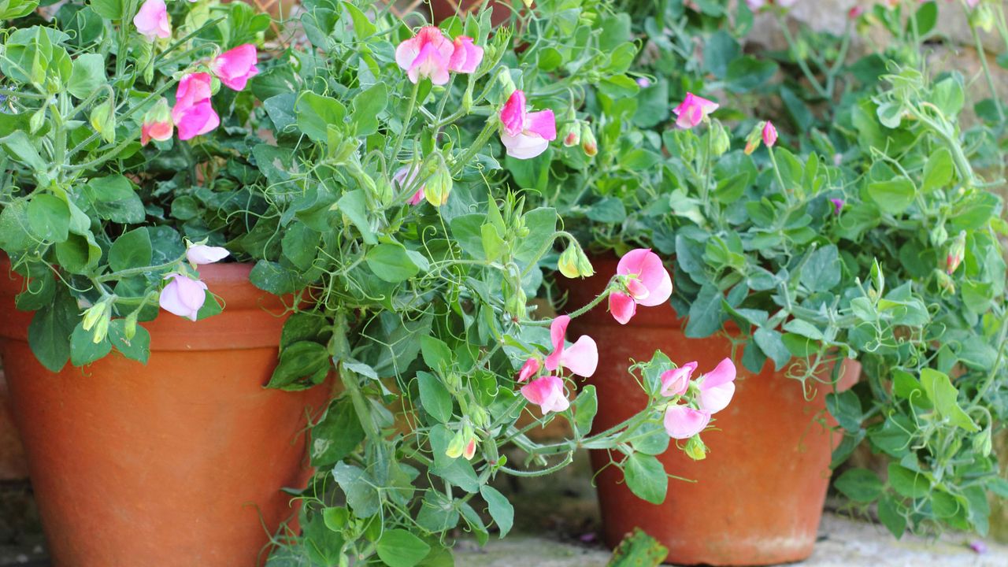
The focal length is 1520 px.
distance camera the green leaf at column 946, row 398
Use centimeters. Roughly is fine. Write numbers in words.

Ninety centimetres

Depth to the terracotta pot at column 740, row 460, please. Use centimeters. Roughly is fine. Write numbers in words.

One hundred two centimetres

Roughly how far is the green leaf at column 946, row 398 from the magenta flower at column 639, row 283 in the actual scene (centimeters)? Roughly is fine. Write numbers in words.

Twenty-six centimetres

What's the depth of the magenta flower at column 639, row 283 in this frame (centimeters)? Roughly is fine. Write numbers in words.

Seventy-five centimetres

